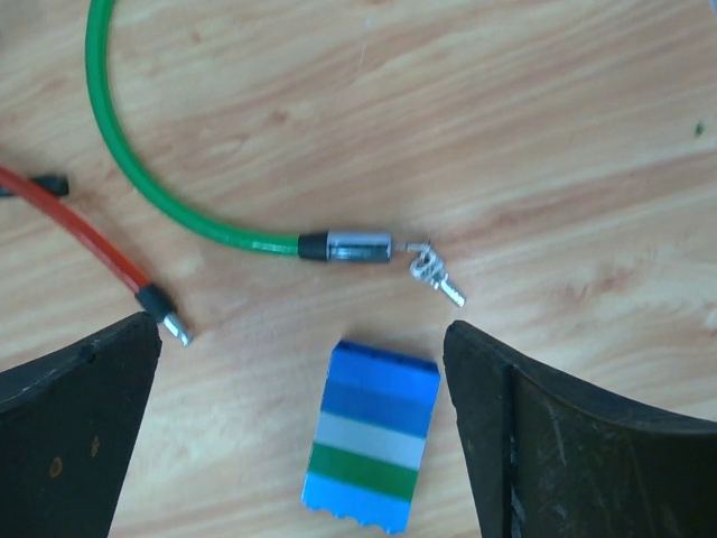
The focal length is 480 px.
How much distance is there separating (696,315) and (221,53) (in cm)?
34.0

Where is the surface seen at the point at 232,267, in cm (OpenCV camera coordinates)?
(-8.6, -0.1, 32.1)

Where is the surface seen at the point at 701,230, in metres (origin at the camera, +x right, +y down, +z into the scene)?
(0.199, -0.023, 0.295)

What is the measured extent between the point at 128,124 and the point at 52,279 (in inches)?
4.99

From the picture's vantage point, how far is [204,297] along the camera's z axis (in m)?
0.32

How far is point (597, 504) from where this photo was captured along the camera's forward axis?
0.07m

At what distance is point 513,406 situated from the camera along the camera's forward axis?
0.313ft

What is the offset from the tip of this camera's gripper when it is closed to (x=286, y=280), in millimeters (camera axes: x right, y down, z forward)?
(-30, -9, 170)

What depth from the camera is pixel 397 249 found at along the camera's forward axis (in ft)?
1.01

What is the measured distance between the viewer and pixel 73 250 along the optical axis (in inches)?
13.09

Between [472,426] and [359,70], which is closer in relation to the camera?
[472,426]

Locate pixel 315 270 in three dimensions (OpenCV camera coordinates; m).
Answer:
(-0.029, 0.001, 0.316)

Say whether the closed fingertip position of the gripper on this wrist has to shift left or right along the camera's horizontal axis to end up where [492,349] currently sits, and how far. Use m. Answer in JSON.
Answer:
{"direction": "right", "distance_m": 0.049}

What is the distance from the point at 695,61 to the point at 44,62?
42.9 centimetres

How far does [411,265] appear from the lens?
308 mm

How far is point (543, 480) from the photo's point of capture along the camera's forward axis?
0.273 ft

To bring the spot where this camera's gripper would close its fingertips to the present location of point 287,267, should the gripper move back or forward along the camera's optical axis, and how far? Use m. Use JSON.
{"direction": "forward", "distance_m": 0.170}

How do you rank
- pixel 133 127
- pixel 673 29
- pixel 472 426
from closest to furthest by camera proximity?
1. pixel 472 426
2. pixel 673 29
3. pixel 133 127

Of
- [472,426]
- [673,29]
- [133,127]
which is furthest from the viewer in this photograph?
[133,127]

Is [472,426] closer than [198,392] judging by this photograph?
Yes

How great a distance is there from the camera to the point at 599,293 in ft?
0.99

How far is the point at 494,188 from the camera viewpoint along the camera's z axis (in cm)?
30.5

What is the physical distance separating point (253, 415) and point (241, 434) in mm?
16

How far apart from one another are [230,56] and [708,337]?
0.34 metres

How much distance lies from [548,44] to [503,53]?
0.03m

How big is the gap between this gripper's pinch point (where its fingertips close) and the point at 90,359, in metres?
0.06

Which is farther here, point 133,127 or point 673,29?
point 133,127
